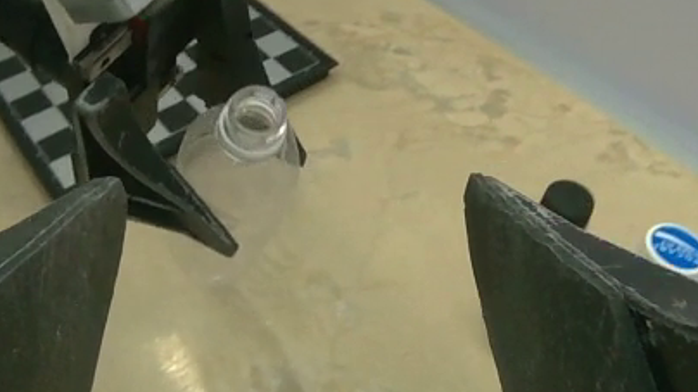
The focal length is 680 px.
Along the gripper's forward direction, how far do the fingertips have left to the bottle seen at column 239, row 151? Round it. 4 inches.
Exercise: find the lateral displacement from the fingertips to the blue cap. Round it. Right by 7 inches.
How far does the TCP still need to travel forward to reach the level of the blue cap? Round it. 3 inches.
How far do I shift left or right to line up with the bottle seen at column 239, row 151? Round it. Left by 1 inch.
